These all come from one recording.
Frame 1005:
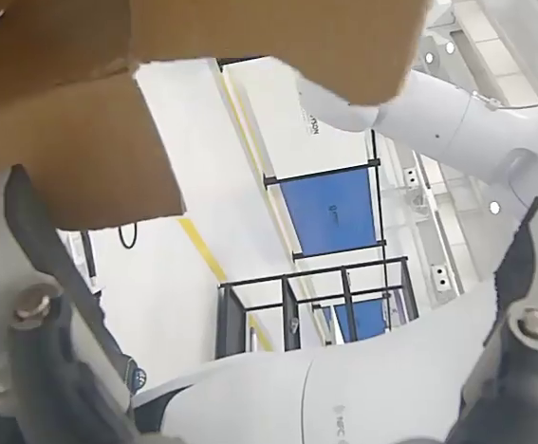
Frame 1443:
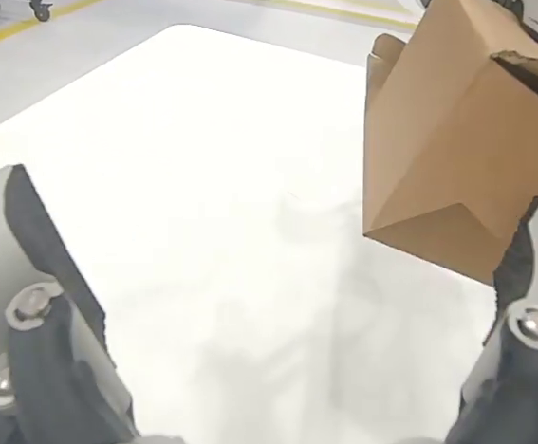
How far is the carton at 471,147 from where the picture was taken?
129 millimeters.

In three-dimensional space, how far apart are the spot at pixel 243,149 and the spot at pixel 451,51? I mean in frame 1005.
3698 millimeters.

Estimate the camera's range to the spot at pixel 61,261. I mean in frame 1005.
98 millimeters.

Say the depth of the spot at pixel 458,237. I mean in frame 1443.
162 millimeters.

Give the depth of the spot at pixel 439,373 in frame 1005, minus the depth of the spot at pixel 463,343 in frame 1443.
97 millimeters.

